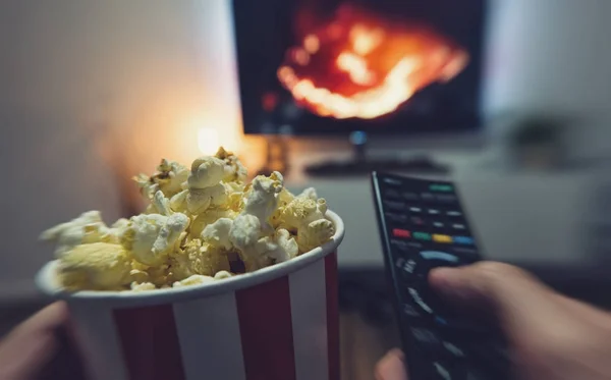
Distance (the bucket rim near (190,290), the spot at pixel (507,317)):
9 inches
Distance (the spot at pixel (182,252), the spot at pixel (414,272)):
8 inches
depth at the spot at pixel (97,318):
15 inches
camera-nearest of the spot at pixel (414,272) and the bucket rim near (190,290):
The bucket rim near (190,290)
